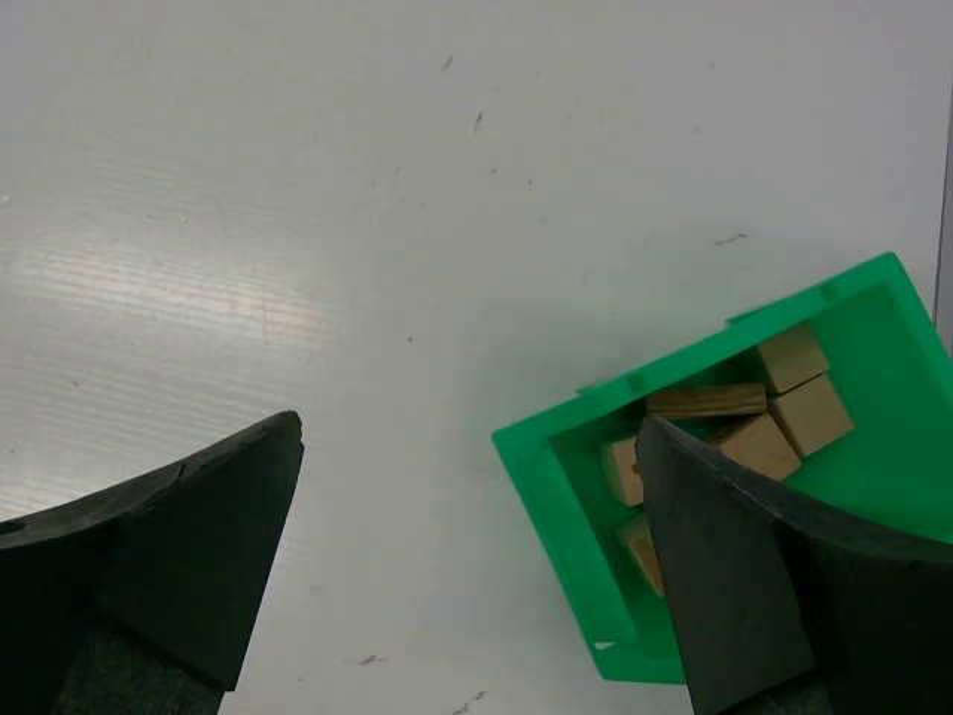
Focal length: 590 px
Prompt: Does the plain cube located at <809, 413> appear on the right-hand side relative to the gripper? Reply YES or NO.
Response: YES

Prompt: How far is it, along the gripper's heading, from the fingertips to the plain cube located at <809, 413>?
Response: Approx. 7.5 centimetres

